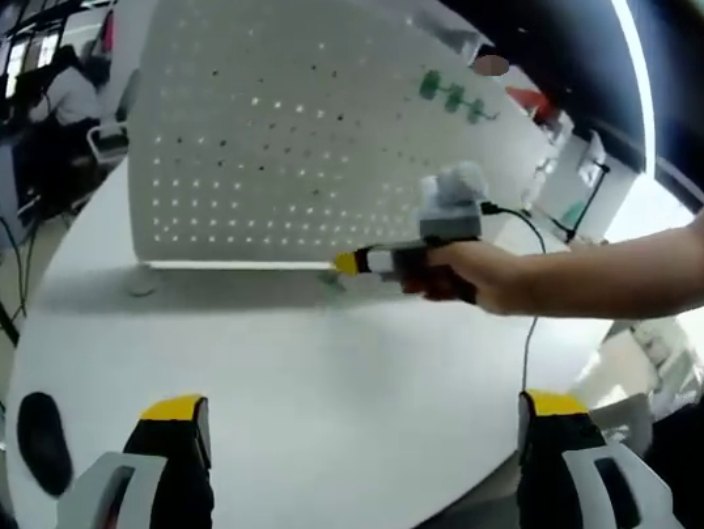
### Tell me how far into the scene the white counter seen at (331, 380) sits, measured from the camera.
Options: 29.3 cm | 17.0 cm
29.3 cm

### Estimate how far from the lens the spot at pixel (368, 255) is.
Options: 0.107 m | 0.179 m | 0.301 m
0.301 m

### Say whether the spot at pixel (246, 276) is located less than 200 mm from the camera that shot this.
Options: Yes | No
No

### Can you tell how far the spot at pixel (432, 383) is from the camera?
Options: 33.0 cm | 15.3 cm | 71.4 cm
33.0 cm

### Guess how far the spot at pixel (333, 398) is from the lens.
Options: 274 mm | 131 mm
274 mm

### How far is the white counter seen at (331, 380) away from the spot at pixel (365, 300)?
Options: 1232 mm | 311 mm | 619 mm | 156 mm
156 mm

